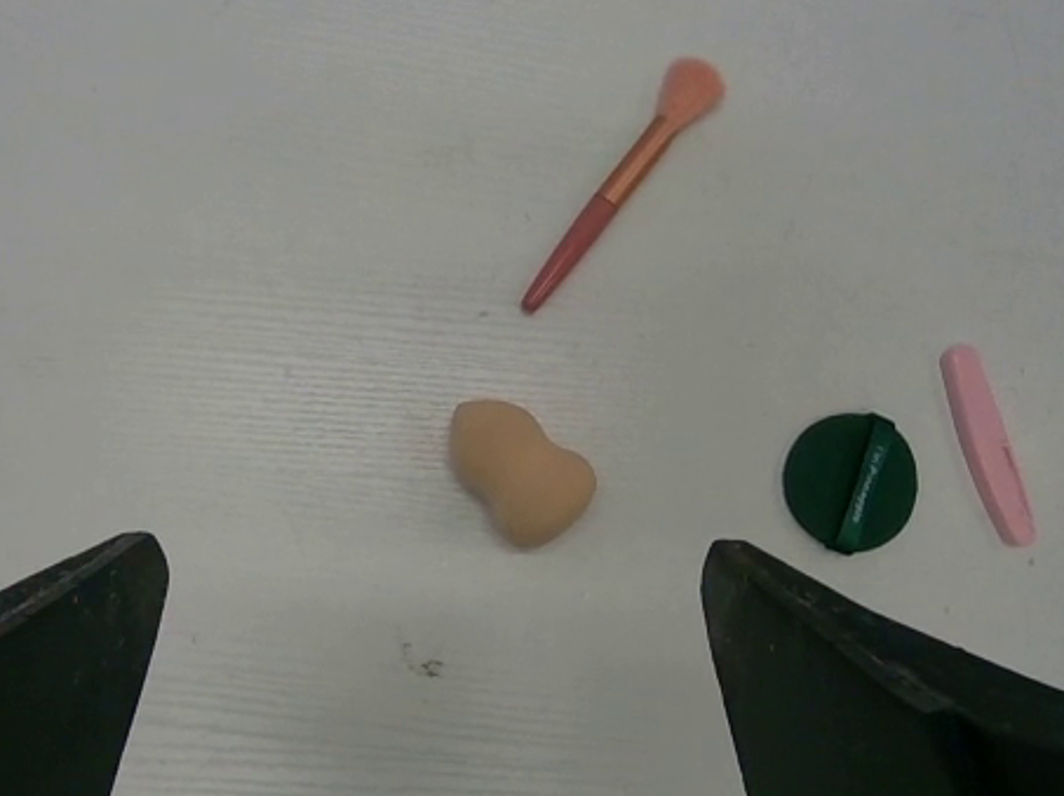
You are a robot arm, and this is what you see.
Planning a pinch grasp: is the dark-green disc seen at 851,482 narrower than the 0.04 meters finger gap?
no
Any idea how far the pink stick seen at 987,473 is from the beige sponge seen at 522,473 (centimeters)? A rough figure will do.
That's roughly 18 centimeters.
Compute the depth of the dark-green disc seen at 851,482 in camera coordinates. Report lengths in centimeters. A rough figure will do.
I'd estimate 34 centimeters.
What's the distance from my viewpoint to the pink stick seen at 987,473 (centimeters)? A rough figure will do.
Roughly 34 centimeters.
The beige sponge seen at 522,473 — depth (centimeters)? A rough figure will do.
About 30 centimeters from the camera.
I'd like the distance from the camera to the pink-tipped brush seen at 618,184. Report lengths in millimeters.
Close to 339 millimeters.
